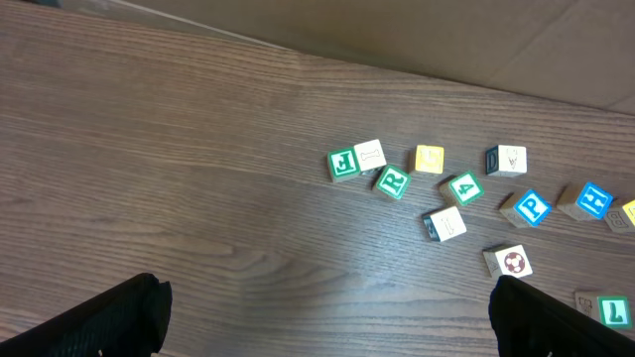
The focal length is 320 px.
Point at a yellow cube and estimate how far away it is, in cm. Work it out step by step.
Location: (427, 155)
Opposite edges: (411, 159), (443, 159)
Size in pixels = 443 − 411 = 32 px
Physical size ≈ 3.5 cm
Depth = focal length × physical size / size in pixels = 320 × 3.5 / 32 = 35.0 cm
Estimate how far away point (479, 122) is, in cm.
39.6
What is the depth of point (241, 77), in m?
0.410
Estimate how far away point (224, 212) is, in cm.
37.7
